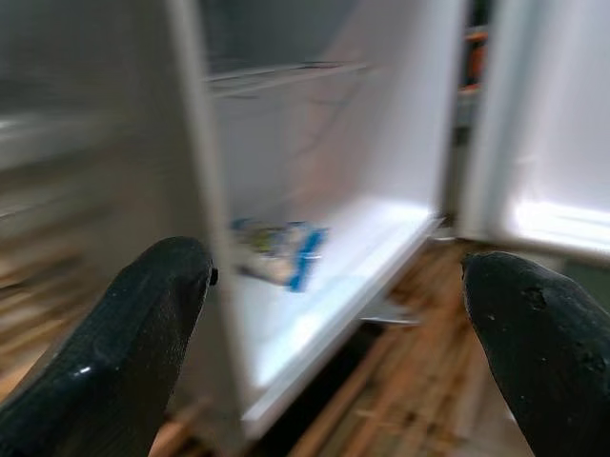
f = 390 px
**Say the depth of pixel (426,99). (Unit: inches)**
18.1

**I need to know: is pixel (273,396) nearer the camera than pixel (560,367) is?**
No.

**What's the distance to pixel (584,315) from the camera position? (Unit: inches)**
2.6

**What is the depth value of pixel (599,355)? (Unit: inches)**
2.4

**depth from camera for pixel (247,405)
(Unit: inches)**
9.0

**Taking depth into account, what's the distance between pixel (560,367) and pixel (584,315)? (Unit: inches)**
0.4

**depth from camera for pixel (375,289)
(Unit: inches)**
15.1

**I'd like to know the distance between pixel (426,99) and pixel (273,396). (Unit: inches)**
14.7

